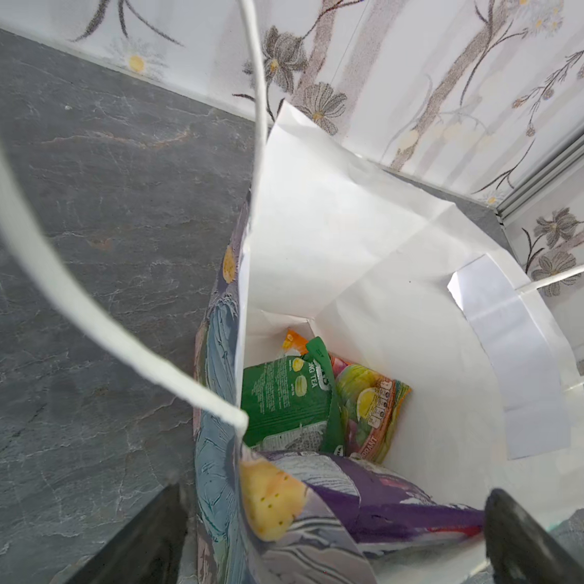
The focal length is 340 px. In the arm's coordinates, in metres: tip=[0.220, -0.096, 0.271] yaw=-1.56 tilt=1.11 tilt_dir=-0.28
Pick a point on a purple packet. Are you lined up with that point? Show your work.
Purple packet: pixel (385, 511)
Spot straight below the gripper: (175, 530)
Gap right in the image ≈ 0.054 m
Gap up in the image ≈ 0.002 m
Image right, in the arm's axes = (cos(yaw), sin(yaw)) = (cos(-1.56), sin(-1.56)) = (0.011, -1.000)
Image up, in the arm's axes = (-sin(yaw), cos(yaw)) = (1.000, 0.011)
Move = gap right * image right + gap up * image up = 0.054 * (0.011, -1.000) + 0.002 * (1.000, 0.011) = (0.003, -0.054) m
New position = tip + move = (0.220, -0.096) + (0.003, -0.054) = (0.223, -0.150) m
Distance to move = sqrt(0.003^2 + (-0.054)^2) = 0.054 m
Lined up (within 0.02 m)? 0.054 >= 0.02, so no
